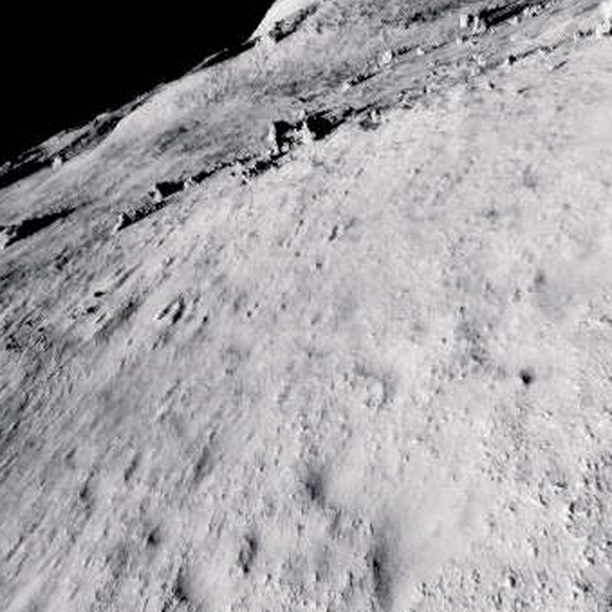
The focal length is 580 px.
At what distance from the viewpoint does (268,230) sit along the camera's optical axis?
63.1 ft

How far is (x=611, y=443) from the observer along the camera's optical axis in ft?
20.1

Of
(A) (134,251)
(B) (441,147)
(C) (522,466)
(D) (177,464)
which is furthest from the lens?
(A) (134,251)

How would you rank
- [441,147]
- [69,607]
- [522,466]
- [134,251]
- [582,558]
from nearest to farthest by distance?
[582,558] < [522,466] < [69,607] < [441,147] < [134,251]

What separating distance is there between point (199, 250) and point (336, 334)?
12.5 m

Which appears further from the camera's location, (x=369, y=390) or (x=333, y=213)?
(x=333, y=213)

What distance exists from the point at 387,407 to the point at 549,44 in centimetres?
1500

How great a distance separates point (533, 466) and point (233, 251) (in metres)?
14.2

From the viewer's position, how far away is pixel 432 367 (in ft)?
28.2

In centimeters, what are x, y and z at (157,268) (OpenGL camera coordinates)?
(-617, 160, -2330)

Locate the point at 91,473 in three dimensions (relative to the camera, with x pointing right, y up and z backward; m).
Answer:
(-4.33, -3.34, -11.38)

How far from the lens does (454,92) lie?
67.6 feet

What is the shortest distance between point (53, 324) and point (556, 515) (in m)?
22.9

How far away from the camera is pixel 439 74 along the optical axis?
26.4 m

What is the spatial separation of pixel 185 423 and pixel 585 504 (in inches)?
290

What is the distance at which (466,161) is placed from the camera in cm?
1406

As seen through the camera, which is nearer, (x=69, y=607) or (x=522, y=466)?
(x=522, y=466)

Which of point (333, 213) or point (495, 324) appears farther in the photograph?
point (333, 213)

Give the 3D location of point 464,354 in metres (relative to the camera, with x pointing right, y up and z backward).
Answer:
(2.18, -0.66, -8.40)

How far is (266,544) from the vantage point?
24.7ft

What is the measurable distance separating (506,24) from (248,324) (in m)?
36.5

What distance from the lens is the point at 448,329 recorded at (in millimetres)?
9087

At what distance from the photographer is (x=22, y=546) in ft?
34.1
